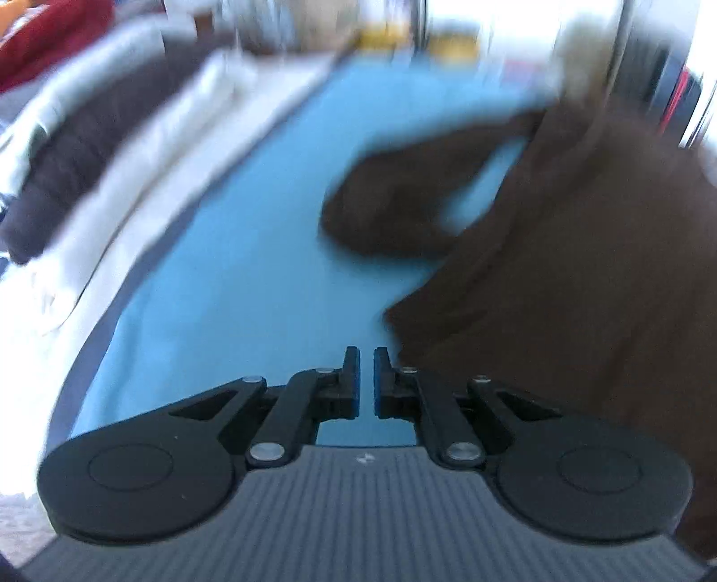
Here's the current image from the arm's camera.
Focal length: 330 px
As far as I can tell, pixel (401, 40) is 1.32 m from the camera.
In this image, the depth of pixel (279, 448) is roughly 0.06 m.
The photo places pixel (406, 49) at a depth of 1.36 m.
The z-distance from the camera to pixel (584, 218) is 0.22 m.
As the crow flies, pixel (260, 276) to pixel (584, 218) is 0.25 m.
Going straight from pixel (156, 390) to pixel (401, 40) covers 1.73 m.
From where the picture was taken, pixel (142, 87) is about 0.26 m away.
